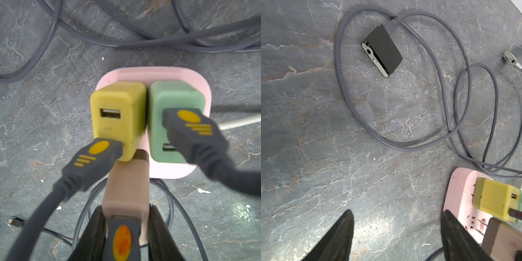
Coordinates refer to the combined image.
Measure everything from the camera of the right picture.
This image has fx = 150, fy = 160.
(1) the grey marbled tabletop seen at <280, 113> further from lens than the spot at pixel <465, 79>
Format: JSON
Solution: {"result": false}
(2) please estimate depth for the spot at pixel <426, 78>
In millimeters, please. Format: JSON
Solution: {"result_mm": 203}
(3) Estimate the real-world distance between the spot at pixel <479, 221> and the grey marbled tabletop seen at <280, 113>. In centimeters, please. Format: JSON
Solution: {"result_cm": 27.9}
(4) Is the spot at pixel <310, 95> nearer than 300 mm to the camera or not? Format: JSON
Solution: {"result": true}
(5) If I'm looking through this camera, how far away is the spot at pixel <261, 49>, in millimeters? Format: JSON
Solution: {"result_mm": 117}
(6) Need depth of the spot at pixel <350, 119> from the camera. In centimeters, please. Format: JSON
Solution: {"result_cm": 15.0}
